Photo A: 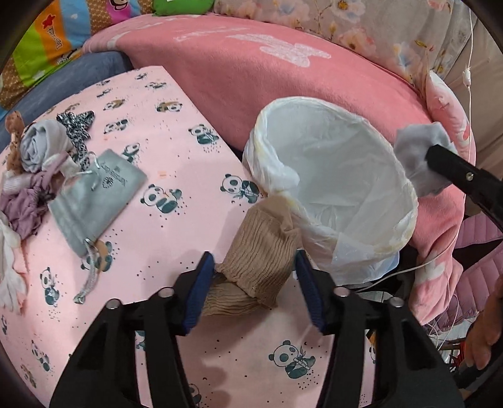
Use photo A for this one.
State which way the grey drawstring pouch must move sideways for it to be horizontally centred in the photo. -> right
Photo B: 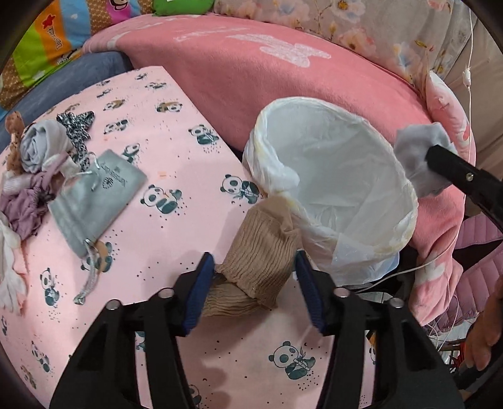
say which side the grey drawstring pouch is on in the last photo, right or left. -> left
